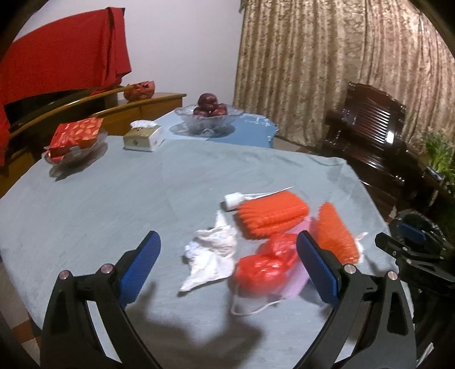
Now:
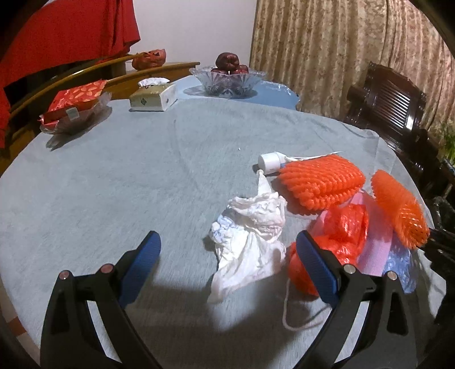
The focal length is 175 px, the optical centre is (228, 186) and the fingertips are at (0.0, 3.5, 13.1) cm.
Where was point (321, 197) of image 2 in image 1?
[266, 227]
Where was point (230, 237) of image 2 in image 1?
[197, 254]
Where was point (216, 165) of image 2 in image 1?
[192, 203]
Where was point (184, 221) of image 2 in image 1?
[168, 245]
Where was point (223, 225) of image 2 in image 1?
[192, 247]
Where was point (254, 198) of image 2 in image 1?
[211, 230]
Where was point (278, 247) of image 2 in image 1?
[229, 261]
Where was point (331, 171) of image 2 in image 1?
[275, 206]
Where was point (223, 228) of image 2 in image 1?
[193, 249]
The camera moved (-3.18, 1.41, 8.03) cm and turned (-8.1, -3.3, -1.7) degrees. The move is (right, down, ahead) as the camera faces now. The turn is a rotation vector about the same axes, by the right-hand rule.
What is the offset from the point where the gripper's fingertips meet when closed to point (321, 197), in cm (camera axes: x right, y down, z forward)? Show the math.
Same point in image 1: (266, 227)
Lens distortion: too large to triangulate
Depth by eye: about 17.0 cm
Right of the camera: about 10.0 cm
Down from the camera: about 1.2 cm
From the fingertips = (right, down, depth) - fingertips = (10.0, 1.2, 17.0) - (0.0, 3.5, 13.1) = (10.0, -2.3, 3.9) cm
Would the fingertips close on that exact spot? no
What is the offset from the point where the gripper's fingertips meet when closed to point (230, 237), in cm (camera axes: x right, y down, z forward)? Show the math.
Same point in image 1: (197, 254)
Lens distortion: too large to triangulate
Depth by eye: about 13.9 cm
Right of the camera = (x - centre x) * depth / focal length = (230 - 228) * 13.9 / 175 = 0.2 cm
Down from the camera = (y - centre y) * depth / focal length = (237 - 186) * 13.9 / 175 = 4.1 cm
From the fingertips = (right, down, depth) - fingertips = (0.2, 4.1, 13.9) - (0.0, 3.5, 13.1) = (0.2, 0.6, 0.8) cm
Would the fingertips close on that exact spot? maybe
